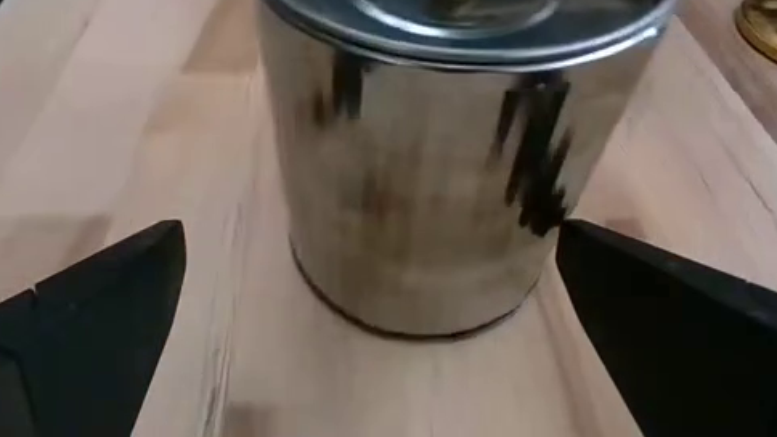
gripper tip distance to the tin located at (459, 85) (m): 0.046
